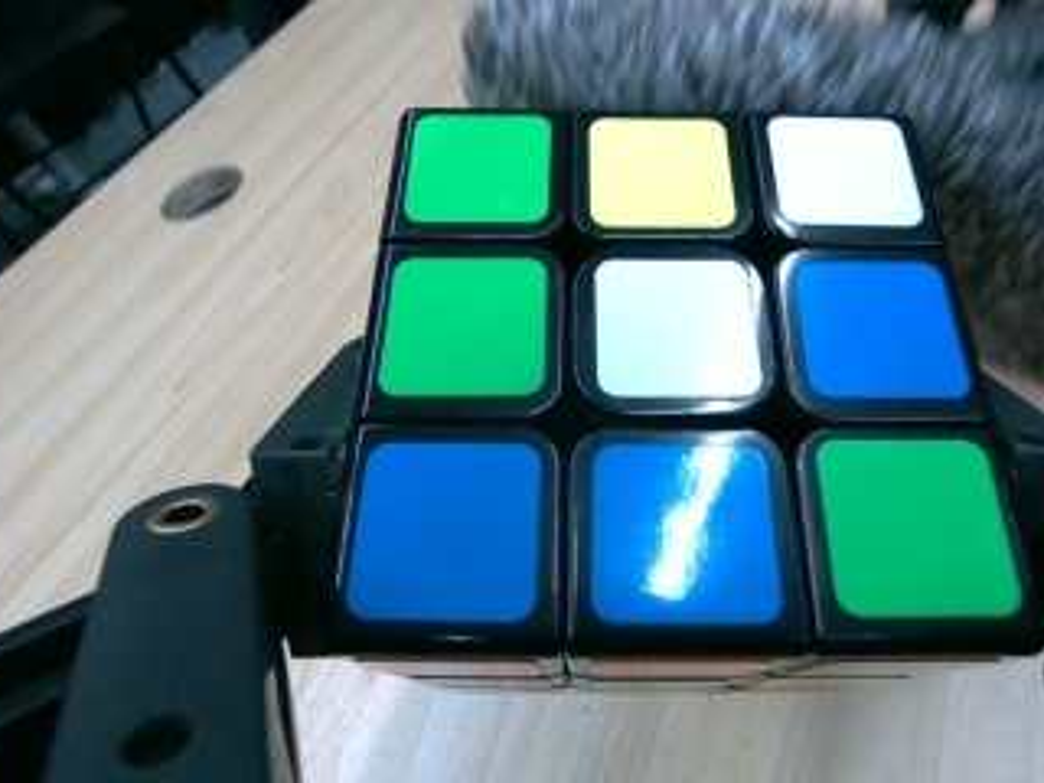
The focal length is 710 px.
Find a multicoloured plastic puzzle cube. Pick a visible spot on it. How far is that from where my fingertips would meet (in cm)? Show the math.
Where the fingertips would meet: at (654, 432), depth ≈ 11.2 cm
Multicoloured plastic puzzle cube: at (680, 497), depth ≈ 7.0 cm
Ahead = object depth - fingertip depth = 7.0 - 11.2 = -4.2 cm
Right of the fingertips ≈ -0.1 cm
Down from the fingertips ≈ 0.4 cm
Distance = sqrt(ahead^2 + right^2 + down^2) = sqrt((-4.2)^2 + (-0.1)^2 + 0.4^2) = 4.2 cm
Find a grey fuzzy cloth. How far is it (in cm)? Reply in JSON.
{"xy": [1009, 187], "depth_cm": 14.9}
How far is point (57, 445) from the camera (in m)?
0.30
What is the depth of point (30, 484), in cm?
28.6
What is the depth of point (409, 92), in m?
0.43
